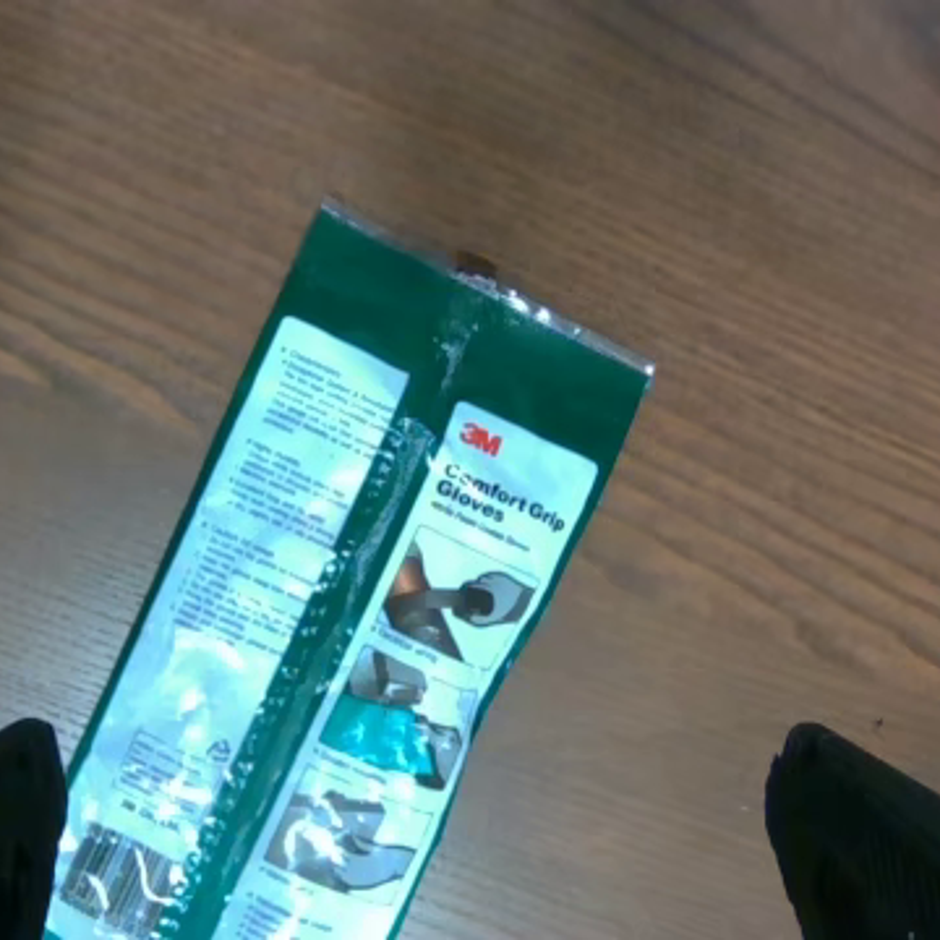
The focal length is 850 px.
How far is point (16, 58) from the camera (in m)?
0.303
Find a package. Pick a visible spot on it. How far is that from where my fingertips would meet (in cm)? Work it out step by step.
Where the fingertips would meet: at (403, 771), depth ≈ 9.5 cm
Package: at (419, 442), depth ≈ 30.6 cm
Ahead = object depth - fingertip depth = 30.6 - 9.5 = 21.1 cm
Right of the fingertips ≈ 0.3 cm
Down from the fingertips ≈ -4.4 cm
Total distance = sqrt(ahead^2 + right^2 + down^2) = sqrt(21.1^2 + 0.3^2 + (-4.4)^2) = 21.6 cm
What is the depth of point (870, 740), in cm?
34.0
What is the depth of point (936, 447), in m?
0.336
